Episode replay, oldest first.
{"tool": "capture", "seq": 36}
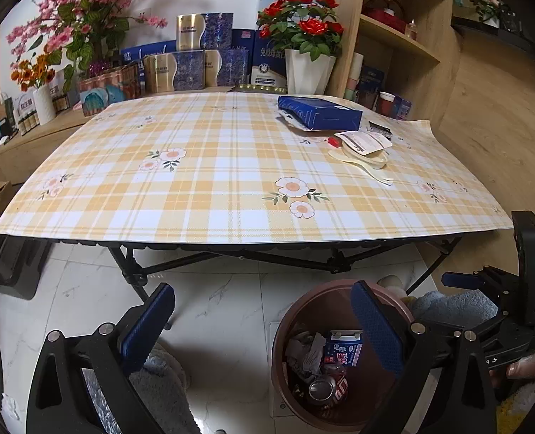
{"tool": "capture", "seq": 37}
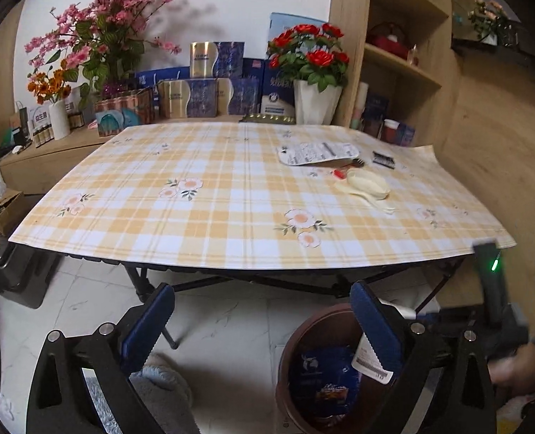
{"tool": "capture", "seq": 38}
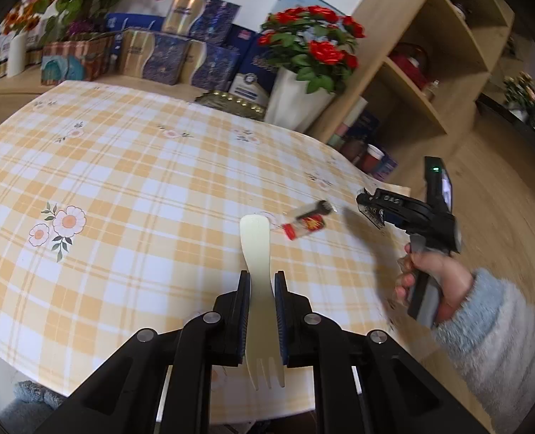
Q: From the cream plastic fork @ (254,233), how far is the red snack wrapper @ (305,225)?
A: 16.4 cm or so.
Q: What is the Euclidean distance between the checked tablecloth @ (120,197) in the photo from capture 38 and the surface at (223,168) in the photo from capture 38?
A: Estimated: 16.2 cm.
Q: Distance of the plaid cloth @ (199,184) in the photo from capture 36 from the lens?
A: Roughly 23.8 cm from the viewpoint.
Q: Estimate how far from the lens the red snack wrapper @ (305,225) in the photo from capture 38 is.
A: 30.5 cm or so.
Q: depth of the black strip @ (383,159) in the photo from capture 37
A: It's about 49.7 cm away.
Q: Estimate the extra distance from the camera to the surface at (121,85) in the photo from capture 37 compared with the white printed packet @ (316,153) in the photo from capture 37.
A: 26.1 cm.
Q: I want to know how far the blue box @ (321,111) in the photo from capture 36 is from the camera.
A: Looks like 33.6 cm.
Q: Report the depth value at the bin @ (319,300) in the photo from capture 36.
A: About 35.3 cm from the camera.
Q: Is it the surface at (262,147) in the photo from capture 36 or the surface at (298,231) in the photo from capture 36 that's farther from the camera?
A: Probably the surface at (262,147) in the photo from capture 36.
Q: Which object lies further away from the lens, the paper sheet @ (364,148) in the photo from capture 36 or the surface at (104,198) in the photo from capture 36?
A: The paper sheet @ (364,148) in the photo from capture 36 is deeper.
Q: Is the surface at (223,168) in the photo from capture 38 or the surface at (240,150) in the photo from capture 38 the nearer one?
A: That's the surface at (223,168) in the photo from capture 38.
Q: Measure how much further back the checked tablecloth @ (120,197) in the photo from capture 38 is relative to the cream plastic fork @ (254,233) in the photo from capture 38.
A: The checked tablecloth @ (120,197) in the photo from capture 38 is farther by 4.7 cm.
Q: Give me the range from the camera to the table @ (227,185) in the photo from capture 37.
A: It's 32.4 cm away.
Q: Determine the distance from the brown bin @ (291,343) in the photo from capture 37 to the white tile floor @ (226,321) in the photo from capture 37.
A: That's roughly 40.7 cm.
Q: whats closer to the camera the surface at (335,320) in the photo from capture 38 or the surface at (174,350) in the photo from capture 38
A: The surface at (174,350) in the photo from capture 38 is nearer.
